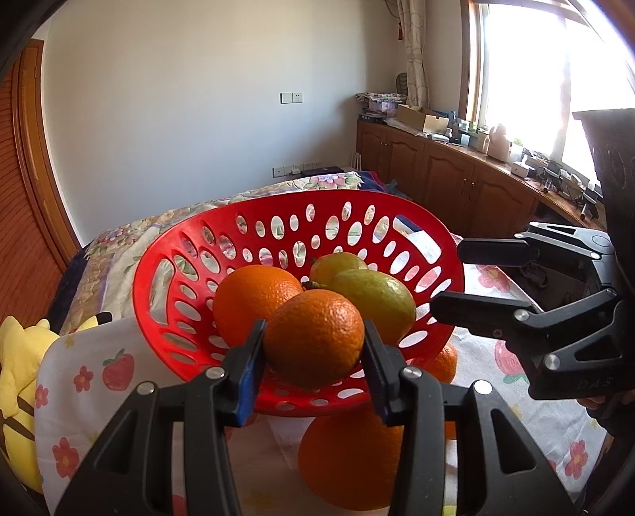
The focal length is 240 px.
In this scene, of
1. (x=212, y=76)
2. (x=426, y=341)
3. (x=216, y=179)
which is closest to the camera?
(x=426, y=341)

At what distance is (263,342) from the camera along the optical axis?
96 millimetres

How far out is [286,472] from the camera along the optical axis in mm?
129

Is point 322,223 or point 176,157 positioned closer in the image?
point 322,223

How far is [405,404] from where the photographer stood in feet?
0.21

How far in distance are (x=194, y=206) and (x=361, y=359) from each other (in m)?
1.12

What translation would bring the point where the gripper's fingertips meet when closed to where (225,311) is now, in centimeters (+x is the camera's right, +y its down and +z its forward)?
(-6.5, 0.0, 3.5)

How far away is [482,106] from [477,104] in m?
0.04

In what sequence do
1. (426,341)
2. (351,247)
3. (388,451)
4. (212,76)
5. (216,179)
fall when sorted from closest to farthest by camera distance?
(388,451), (426,341), (351,247), (212,76), (216,179)

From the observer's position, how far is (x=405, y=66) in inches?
58.71

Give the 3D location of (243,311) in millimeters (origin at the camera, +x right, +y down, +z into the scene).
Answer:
(-49, 33, 159)

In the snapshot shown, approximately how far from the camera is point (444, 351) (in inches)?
6.42

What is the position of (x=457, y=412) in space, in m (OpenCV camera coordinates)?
(0.048, 0.050, 0.061)

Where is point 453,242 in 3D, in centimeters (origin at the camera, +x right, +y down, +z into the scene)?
(10.9, -1.6, 16.9)

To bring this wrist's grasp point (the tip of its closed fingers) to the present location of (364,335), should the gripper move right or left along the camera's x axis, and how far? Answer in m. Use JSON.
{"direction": "right", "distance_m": 0.022}

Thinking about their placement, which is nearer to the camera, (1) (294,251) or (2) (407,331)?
(2) (407,331)

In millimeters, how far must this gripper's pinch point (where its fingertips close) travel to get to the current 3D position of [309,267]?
153

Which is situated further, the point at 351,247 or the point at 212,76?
the point at 212,76

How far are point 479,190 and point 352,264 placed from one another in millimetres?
1268

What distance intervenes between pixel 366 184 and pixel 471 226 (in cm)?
67.0

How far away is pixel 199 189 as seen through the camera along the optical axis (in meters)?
1.66

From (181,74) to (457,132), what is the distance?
190.7 cm

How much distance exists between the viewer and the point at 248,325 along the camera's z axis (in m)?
0.15

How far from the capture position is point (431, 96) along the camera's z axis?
4.633 feet

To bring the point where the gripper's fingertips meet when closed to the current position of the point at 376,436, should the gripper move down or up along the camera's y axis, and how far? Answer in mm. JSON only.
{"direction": "down", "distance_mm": 47}

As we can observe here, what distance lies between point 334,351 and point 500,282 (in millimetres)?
321

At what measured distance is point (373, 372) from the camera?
8.3 cm
